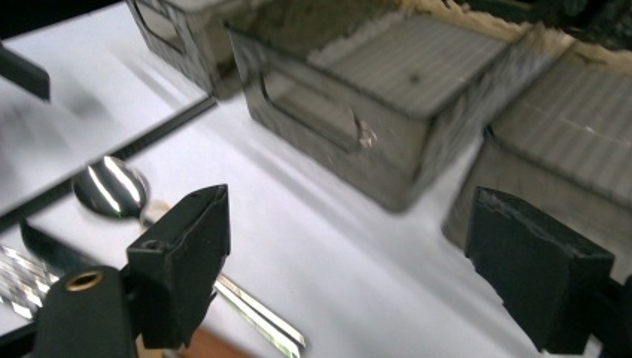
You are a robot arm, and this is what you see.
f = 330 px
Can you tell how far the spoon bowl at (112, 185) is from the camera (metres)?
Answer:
0.204 metres.
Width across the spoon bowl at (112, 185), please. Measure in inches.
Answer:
1.7 inches.
